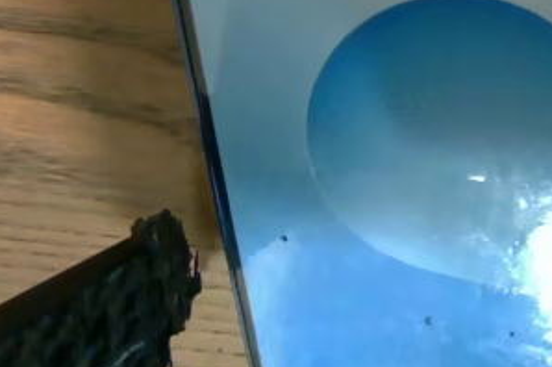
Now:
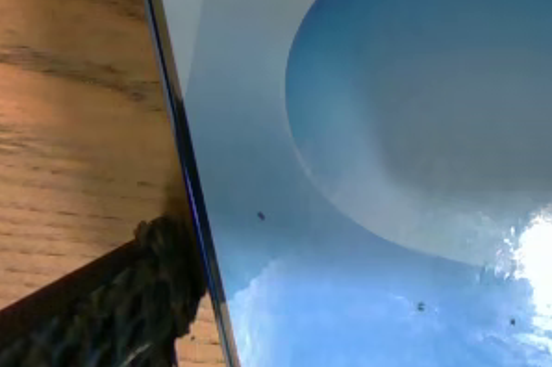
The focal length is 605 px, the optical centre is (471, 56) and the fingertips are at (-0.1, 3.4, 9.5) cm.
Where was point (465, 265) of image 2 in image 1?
[467, 282]
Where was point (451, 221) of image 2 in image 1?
[452, 242]
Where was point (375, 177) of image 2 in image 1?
[385, 202]
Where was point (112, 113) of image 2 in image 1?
[151, 147]
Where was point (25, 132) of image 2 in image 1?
[73, 164]
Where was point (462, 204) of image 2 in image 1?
[462, 227]
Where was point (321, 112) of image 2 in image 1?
[339, 143]
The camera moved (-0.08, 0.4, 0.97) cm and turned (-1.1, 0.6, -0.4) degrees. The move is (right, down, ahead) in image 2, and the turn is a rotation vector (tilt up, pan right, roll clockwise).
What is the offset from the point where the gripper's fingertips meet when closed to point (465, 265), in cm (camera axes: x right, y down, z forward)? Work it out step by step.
Same point in image 1: (467, 282)
Lens distortion: small
With the camera's turn undone = (467, 282) rotated by (1.1, -0.6, 0.4) degrees = (459, 269)
Parallax in x = 459 - 465 = -6 px, too small to triangulate
Estimated depth ~ 8.4 cm
Right of the camera = (x - centre x) * depth / focal length = (465 - 471) * 8.4 / 605 = -0.1 cm
Down from the camera = (y - centre y) * depth / focal length = (265 - 56) * 8.4 / 605 = 2.9 cm
Offset = (right, down, depth) - fingertips = (-0.1, 2.9, 8.4) - (-0.1, 3.4, 9.5) = (0.0, -0.5, -1.1) cm
Between the fingers? yes
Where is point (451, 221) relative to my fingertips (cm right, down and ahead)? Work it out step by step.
Same point in image 1: (452, 242)
Lens distortion: small
With the camera's turn undone = (452, 242) rotated by (1.1, -0.6, 0.4) degrees = (445, 229)
Parallax in y = 229 - 221 = 8 px, too small to triangulate
Estimated depth ~ 8.2 cm
Right of the camera = (x - centre x) * depth / focal length = (451 - 471) * 8.2 / 605 = -0.3 cm
Down from the camera = (y - centre y) * depth / focal length = (221 - 56) * 8.2 / 605 = 2.2 cm
Offset = (right, down, depth) - fingertips = (-0.3, 2.2, 8.2) - (-0.1, 3.4, 9.5) = (-0.2, -1.2, -1.3) cm
Between the fingers? maybe
